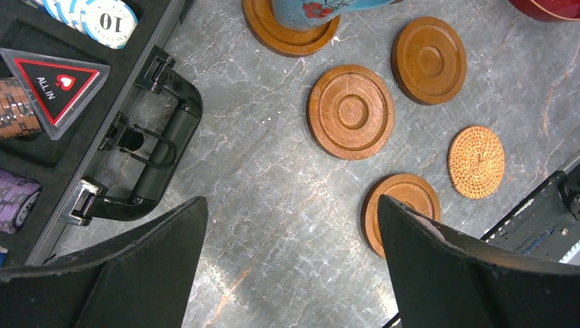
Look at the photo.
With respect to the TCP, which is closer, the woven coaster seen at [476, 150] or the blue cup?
the blue cup
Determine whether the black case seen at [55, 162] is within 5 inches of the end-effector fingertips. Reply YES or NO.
NO
